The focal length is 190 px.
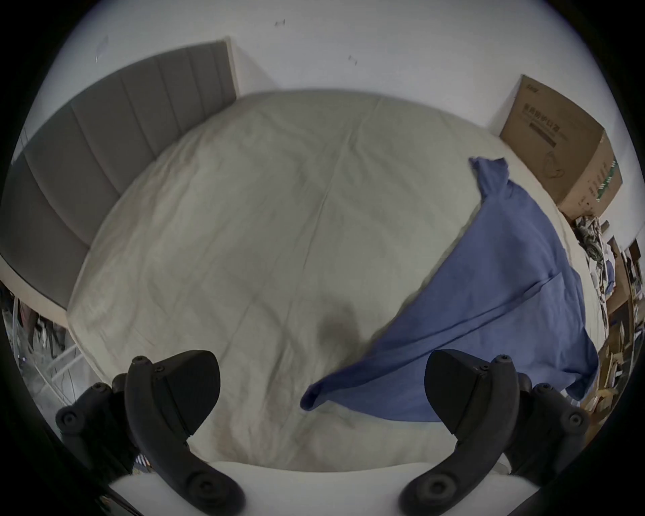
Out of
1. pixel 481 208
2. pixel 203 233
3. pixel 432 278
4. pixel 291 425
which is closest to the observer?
pixel 291 425

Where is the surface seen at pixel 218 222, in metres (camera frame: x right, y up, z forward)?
(-0.136, 0.047, 0.221)

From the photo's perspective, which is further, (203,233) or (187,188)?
(187,188)

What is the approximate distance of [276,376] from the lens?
136 mm

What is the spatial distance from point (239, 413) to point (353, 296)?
150mm

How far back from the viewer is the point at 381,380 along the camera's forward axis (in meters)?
0.14

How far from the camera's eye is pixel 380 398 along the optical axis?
12.7 cm

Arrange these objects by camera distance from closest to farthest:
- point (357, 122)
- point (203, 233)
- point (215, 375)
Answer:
point (215, 375)
point (203, 233)
point (357, 122)

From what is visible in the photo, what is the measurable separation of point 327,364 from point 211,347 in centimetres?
10.6

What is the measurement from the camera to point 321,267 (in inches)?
7.48

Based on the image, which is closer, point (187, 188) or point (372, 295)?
point (372, 295)

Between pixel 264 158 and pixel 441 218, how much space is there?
12.03 inches

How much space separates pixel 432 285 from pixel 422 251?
0.04 metres

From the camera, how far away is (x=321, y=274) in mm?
186

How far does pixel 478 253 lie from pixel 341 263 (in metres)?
0.19

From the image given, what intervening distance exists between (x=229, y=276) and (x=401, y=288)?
0.579 feet

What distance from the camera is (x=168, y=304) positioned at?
0.16 metres

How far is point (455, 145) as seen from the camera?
0.38 meters

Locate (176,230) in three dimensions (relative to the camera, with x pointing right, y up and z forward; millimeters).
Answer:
(-206, 39, 214)

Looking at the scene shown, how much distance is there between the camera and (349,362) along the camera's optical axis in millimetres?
144

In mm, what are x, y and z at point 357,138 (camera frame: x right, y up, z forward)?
(72, 250, 342)

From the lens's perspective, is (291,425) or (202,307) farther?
(202,307)

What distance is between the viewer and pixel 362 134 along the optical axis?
0.36 m
